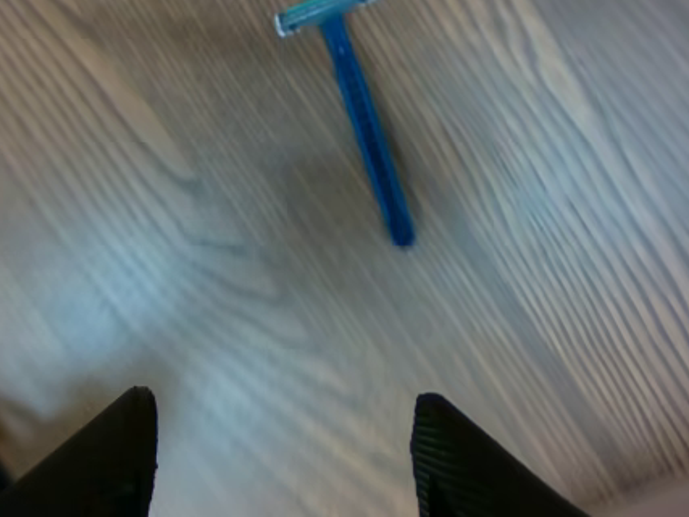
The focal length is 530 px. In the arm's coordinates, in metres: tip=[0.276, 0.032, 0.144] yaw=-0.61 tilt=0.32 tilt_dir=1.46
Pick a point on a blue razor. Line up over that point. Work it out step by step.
Blue razor: at (321, 10)
Where the gripper would land: (337, 243)
Offset right in the picture ~ -0.008 m
Offset up in the picture ~ 0.099 m
Picture right, in the arm's axes = (cos(yaw), sin(yaw)) = (cos(-0.61), sin(-0.61)) = (0.820, -0.573)
Picture up, in the arm's axes = (-sin(yaw), cos(yaw)) = (0.573, 0.820)
Move = offset right * picture right + offset up * picture up = -0.008 * (0.820, -0.573) + 0.099 * (0.573, 0.820) = (0.050, 0.086) m
Target = tip + move = (0.276, 0.032) + (0.050, 0.086) = (0.326, 0.118) m
Distance to move = sqrt(0.050**2 + 0.086**2) = 0.099 m
Already lined up (within 0.02 m)? 0.099 >= 0.02, so no
